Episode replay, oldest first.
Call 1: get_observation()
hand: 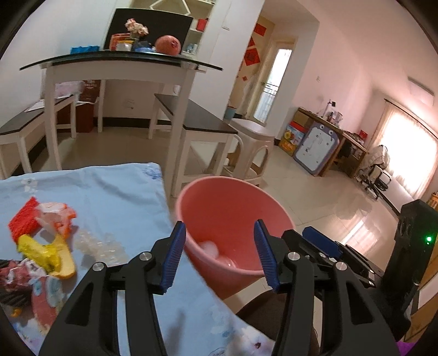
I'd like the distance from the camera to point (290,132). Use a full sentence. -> The camera's distance to point (290,132) comes out to 239.2cm.
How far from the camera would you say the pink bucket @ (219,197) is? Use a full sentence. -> The pink bucket @ (219,197) sits 36.0cm from the camera.
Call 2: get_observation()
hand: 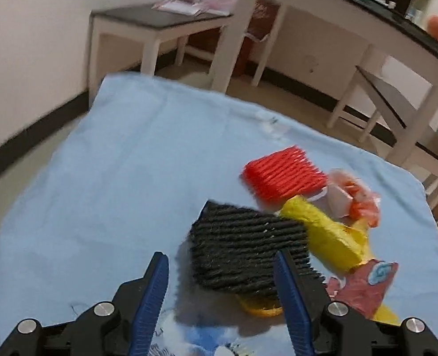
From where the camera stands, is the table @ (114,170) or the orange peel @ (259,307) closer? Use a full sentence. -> Of the table @ (114,170) and the orange peel @ (259,307), the shallower in depth is the orange peel.
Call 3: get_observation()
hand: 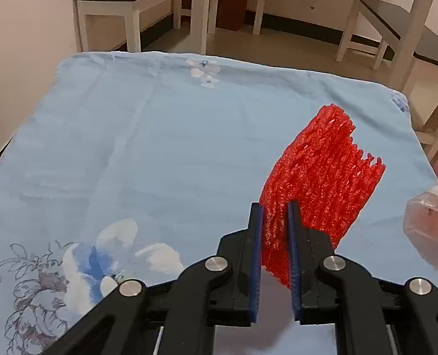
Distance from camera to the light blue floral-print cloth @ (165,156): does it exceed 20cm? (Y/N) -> Y
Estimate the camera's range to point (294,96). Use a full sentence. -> The distance from the camera to point (294,96) is 34.5cm.
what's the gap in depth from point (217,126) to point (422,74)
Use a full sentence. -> The additional distance from the camera to point (422,74), beyond point (217,126), is 33.8cm.
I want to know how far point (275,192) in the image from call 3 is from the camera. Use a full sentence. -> From the lens, point (275,192) in the image from call 3 is about 12.5cm away.
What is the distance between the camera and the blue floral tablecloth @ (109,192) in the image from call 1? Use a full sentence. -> The z-distance from the camera to the blue floral tablecloth @ (109,192) in the image from call 1 is 26.1cm.
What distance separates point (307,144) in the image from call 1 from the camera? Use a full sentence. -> Point (307,144) in the image from call 1 sits 216.6cm from the camera.
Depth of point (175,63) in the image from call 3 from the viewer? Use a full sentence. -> The range from the camera to point (175,63) in the image from call 3 is 36.5cm.
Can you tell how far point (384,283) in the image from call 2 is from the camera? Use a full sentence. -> From where the picture was taken, point (384,283) in the image from call 2 is about 17.4cm away.
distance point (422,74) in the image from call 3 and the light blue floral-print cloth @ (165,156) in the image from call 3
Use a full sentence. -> A string stretched from point (422,74) in the image from call 3 to the light blue floral-print cloth @ (165,156) in the image from call 3 would measure 80.9cm.
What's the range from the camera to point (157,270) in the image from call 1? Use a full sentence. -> From the lens, point (157,270) in the image from call 1 is about 6.8cm away.
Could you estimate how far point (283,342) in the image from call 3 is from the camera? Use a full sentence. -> Point (283,342) in the image from call 3 sits 16.4cm from the camera.
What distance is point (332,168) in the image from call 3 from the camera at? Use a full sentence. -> In camera coordinates, point (332,168) in the image from call 3 has a depth of 13.1cm.
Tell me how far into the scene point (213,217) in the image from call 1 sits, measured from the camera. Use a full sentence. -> Looking through the camera, point (213,217) in the image from call 1 is about 37.6cm away.
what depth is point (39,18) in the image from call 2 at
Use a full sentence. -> Point (39,18) in the image from call 2 is at a depth of 59.8cm.
